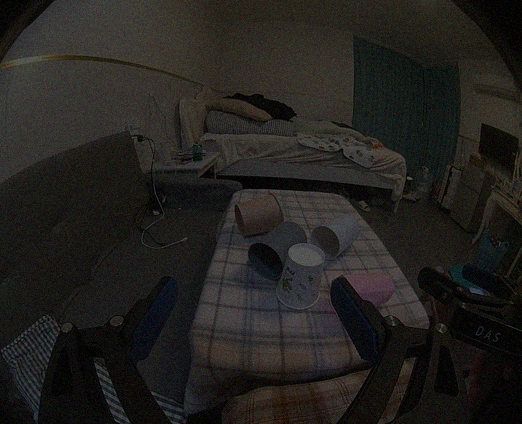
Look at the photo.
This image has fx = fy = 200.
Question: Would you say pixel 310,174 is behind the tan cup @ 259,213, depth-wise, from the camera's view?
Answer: yep

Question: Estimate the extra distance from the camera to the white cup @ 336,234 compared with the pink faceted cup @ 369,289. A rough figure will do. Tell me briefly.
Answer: The white cup @ 336,234 is 11 cm farther back.

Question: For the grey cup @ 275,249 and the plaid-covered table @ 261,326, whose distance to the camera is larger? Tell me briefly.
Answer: I'd go with the grey cup.

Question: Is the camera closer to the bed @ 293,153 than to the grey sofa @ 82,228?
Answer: nope

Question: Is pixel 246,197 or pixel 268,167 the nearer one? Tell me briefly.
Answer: Going with pixel 246,197.

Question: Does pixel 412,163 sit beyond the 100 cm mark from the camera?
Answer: yep

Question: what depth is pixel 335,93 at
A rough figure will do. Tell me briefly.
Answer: It's 245 cm away.

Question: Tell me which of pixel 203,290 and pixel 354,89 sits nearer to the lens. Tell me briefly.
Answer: Pixel 203,290 is closer to the camera.

